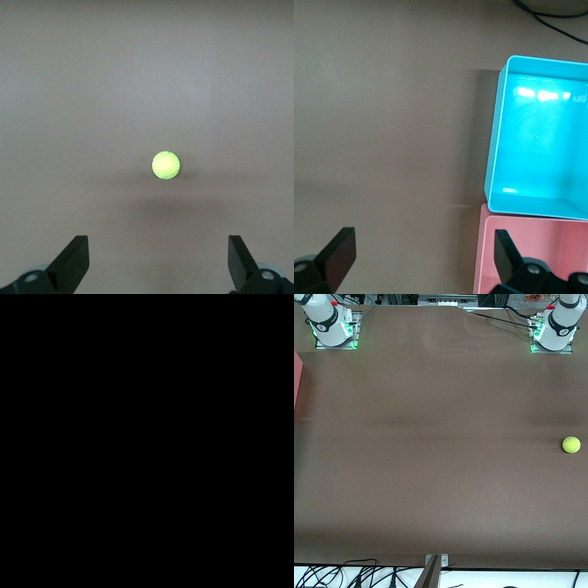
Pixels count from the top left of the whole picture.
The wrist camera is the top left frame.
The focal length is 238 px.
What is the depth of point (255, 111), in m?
0.560
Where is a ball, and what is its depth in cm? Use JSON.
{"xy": [166, 166], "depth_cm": 54.0}
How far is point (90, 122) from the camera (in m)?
0.575
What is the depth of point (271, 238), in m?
0.597
